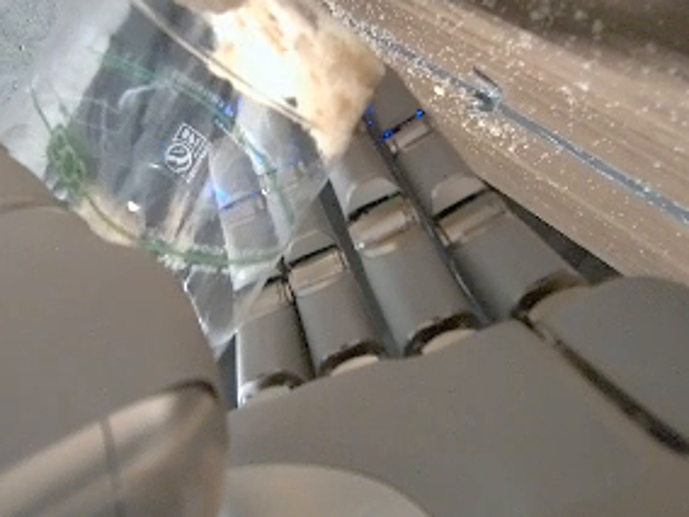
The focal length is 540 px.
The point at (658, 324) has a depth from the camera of 71 mm.
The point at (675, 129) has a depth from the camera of 169 mm.
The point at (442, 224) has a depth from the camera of 110 mm.
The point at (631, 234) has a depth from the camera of 325 mm.
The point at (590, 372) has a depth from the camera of 68 mm.
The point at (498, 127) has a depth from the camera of 303 mm.
